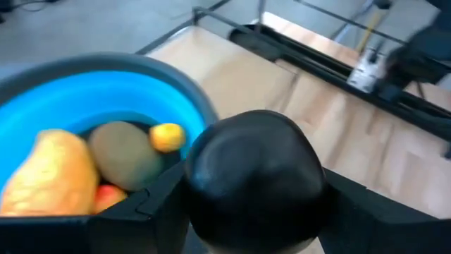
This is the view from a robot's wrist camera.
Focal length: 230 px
end effector tip to the black round fruit at <254, 179> distance (inches)	1.5
